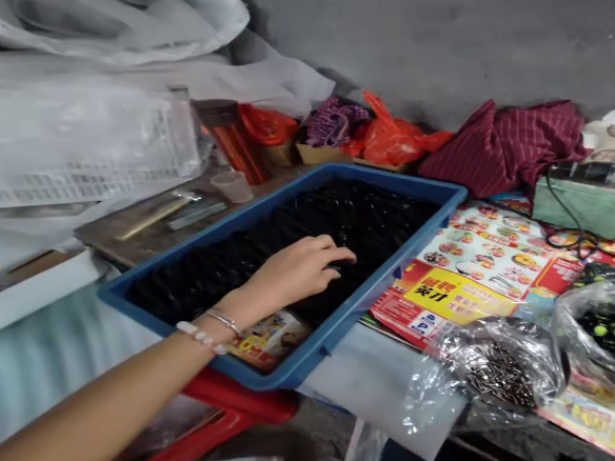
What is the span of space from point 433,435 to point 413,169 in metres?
0.518

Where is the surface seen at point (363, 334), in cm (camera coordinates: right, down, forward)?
(6.7, 16.4, 39.4)

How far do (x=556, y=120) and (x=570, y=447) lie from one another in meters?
0.507

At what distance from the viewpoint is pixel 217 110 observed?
25.66 inches

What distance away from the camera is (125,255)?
682mm

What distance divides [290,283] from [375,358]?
146 millimetres

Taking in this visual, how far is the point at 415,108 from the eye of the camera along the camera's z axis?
68.5 cm

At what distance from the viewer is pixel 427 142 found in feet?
1.914

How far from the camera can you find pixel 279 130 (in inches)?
30.02

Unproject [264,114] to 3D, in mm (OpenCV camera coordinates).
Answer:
(-78, -316, 729)

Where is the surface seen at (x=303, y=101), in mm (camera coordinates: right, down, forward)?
(-3, -459, 922)

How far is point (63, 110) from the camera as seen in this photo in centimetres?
75.8

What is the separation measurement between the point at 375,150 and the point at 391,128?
75mm

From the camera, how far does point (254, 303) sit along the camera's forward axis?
1.120 feet

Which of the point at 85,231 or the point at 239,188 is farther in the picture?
the point at 85,231

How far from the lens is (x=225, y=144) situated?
0.728m

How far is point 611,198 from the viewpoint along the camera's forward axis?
0.353 metres

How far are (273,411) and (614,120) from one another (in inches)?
42.94

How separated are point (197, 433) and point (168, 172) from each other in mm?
804
